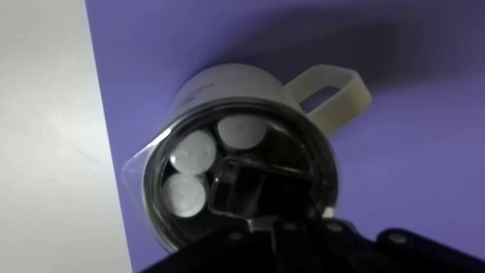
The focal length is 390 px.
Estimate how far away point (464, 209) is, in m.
0.287
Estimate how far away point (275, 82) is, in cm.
22.7
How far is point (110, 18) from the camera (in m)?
0.232
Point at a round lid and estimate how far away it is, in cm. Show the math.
Pixel: (194, 153)
Edges: (180, 172), (210, 135)
Span in pixels = √((210 - 180)² + (172 - 135)²) = 48 px
Physical span ≈ 2.2 cm
Depth = focal length · physical span / span in pixels = 390 · 2.2 / 48 = 17.9 cm
